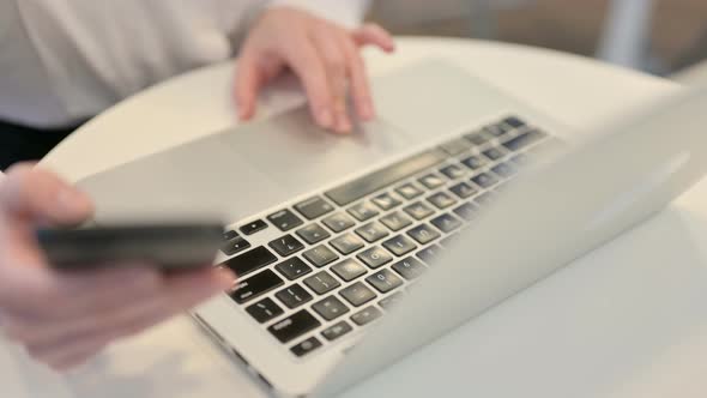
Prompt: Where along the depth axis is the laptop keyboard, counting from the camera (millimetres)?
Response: 772

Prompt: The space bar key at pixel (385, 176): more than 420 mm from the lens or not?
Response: Yes

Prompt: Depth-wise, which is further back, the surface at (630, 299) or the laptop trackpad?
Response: laptop trackpad

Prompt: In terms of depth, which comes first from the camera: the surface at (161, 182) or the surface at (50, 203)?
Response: surface at (50, 203)

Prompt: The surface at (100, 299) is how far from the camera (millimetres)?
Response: 603

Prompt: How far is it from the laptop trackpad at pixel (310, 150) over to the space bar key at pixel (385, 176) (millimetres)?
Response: 70

